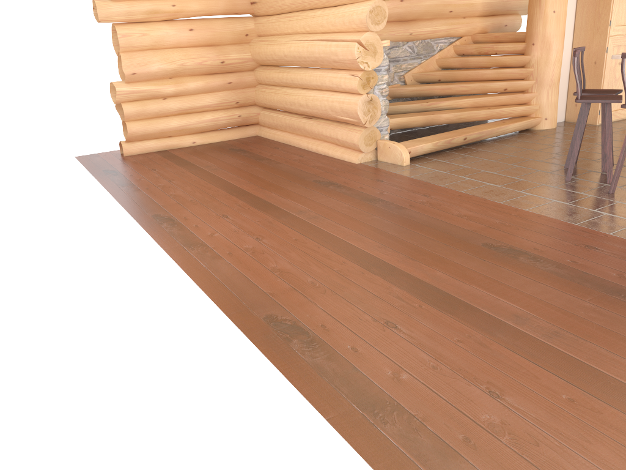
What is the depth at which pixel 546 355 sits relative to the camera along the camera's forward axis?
287cm

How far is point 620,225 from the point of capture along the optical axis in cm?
453

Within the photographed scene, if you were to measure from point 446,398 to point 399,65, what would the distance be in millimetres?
7010

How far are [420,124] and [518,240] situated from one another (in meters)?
3.72

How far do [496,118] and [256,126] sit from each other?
406cm

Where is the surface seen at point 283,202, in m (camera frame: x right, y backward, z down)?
(-0.31, -5.74, -0.34)

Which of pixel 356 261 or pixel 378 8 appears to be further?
pixel 378 8

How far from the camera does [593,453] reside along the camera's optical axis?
222 cm

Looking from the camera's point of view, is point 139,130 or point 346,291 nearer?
point 346,291

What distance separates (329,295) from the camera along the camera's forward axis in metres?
3.68

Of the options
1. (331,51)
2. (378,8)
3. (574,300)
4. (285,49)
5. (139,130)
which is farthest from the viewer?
(139,130)

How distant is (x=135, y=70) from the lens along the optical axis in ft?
27.1

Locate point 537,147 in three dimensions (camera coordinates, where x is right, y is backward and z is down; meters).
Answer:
(3.06, -7.41, -1.20)

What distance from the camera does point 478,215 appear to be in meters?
4.99

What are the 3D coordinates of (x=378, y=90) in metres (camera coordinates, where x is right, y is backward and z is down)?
(0.86, -7.07, -1.88)

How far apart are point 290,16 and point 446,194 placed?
13.5 ft

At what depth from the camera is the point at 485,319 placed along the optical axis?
3.25 m

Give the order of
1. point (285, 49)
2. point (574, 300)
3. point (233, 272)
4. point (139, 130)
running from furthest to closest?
point (139, 130) > point (285, 49) > point (233, 272) > point (574, 300)

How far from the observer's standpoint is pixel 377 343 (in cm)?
309

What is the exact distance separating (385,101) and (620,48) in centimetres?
417

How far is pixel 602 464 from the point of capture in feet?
7.07

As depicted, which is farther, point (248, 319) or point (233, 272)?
point (233, 272)

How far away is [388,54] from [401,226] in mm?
4546
